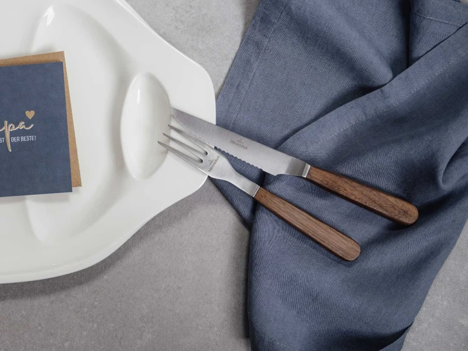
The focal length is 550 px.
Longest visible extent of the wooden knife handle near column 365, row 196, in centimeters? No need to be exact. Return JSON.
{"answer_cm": 10}

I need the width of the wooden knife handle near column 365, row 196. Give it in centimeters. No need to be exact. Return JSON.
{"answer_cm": 2}

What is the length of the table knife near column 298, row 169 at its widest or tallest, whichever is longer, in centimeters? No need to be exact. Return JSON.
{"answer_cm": 23}

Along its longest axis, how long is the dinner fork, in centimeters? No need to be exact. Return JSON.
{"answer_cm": 20}

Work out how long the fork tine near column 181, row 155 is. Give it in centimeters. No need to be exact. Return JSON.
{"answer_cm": 4}

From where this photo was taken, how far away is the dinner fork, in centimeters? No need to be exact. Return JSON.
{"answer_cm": 49}

